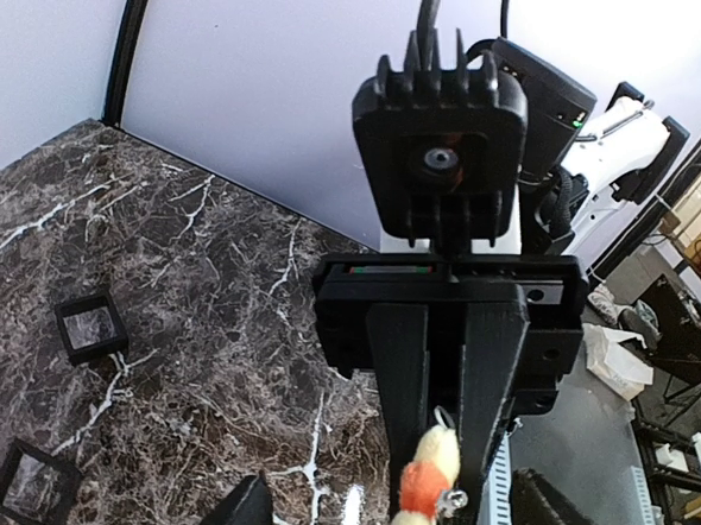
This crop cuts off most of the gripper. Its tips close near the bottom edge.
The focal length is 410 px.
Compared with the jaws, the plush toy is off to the right.
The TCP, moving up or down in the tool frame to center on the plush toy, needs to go 0.5 inches up.
